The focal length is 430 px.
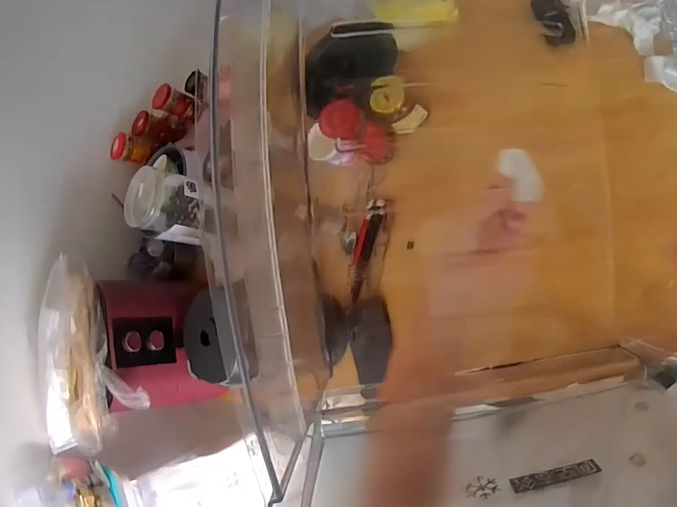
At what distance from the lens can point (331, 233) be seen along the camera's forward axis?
77.3 cm

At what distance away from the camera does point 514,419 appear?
0.933 ft

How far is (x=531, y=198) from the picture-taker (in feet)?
1.054

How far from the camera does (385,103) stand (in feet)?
2.187

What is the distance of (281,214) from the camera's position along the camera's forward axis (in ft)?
2.526

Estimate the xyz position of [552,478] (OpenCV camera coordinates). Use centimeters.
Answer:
(11.9, 13.1, 20.1)

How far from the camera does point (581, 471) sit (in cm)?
19.9

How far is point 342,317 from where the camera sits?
0.739m

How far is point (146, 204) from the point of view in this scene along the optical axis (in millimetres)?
679

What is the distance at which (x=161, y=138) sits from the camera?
1.035 meters
